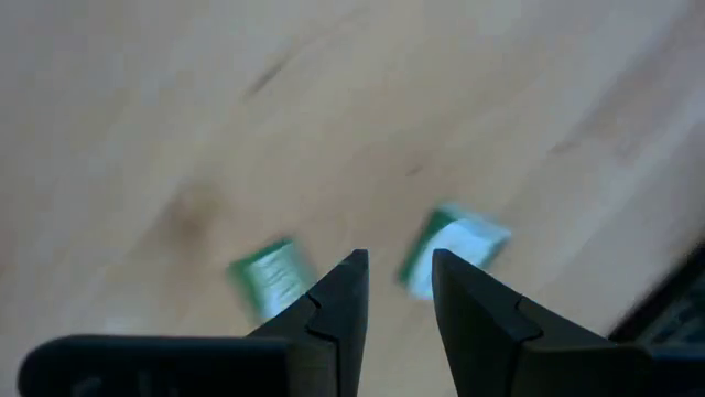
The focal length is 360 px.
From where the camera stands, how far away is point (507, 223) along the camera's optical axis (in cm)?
19.3

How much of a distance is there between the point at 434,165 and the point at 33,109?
214mm

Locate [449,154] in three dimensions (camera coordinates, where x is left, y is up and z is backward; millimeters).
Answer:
(-50, 25, -189)

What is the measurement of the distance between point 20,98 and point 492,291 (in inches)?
9.62

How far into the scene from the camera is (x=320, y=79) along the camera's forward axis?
184 millimetres

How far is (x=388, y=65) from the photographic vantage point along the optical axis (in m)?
0.183

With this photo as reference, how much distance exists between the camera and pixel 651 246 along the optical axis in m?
0.195

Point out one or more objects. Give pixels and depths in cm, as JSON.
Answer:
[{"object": "loose packets", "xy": [268, 275], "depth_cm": 19.7}]

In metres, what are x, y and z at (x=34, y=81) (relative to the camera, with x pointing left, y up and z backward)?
(0.168, 0.063, -0.184)

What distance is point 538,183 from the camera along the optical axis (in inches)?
7.50

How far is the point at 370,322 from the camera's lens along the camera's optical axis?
0.202 metres

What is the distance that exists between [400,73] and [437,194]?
0.066 metres

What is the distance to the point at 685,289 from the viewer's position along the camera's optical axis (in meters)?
0.197

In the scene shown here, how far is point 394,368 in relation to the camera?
0.205m

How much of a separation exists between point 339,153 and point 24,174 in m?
0.171
